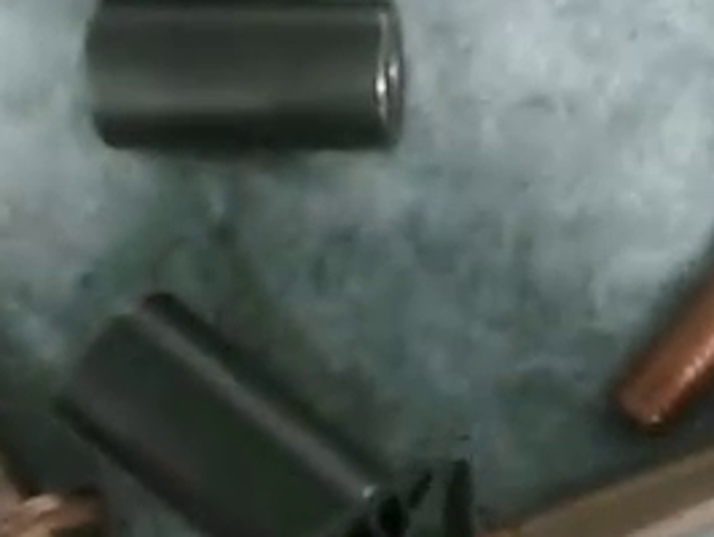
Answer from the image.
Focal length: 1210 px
depth of the spot at pixel [194, 371]
Tell me briefly. Looks like 0.134 m.
What's the range from the camera to the spot at pixel [583, 441]? Answer in a sentence. It's about 0.139 m away.
Find the depth of the spot at pixel [567, 417]. Tell me briefly. Close to 0.140 m.
Work out how far the spot at pixel [151, 506] is from the camera's viewpoint. Tell me briefly. 0.144 m, roughly.
How far apart are the spot at pixel [323, 275] and the spot at pixel [57, 414] in real space, point to point? Answer in a sentence. I get 0.033 m.
